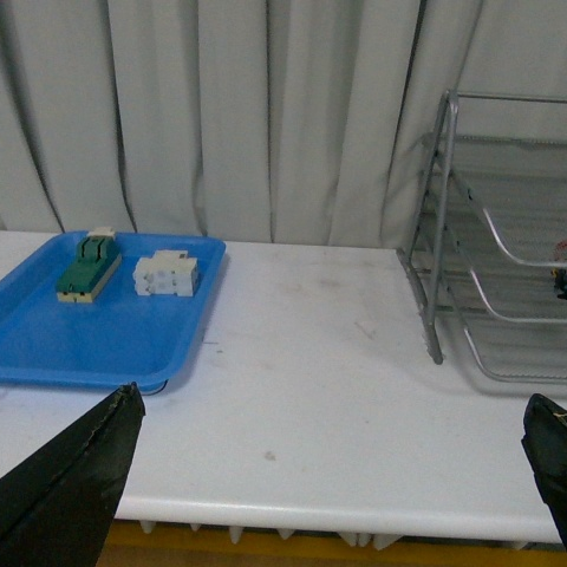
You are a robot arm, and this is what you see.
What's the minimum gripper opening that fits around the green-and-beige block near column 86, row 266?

0.057 metres

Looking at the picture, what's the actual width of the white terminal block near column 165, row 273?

0.083 metres

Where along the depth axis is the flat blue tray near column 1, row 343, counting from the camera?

0.530 metres

